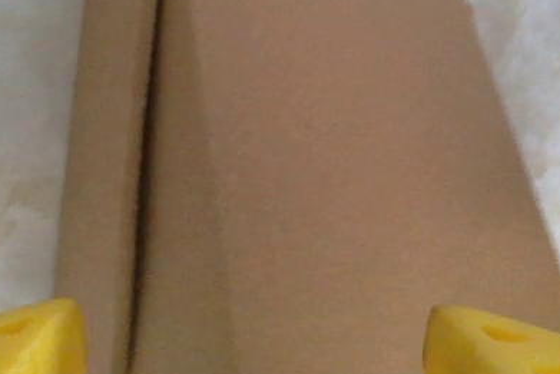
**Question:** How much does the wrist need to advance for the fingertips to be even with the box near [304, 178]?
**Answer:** 5.5 cm.

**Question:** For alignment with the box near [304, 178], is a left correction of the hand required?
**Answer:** Nope.

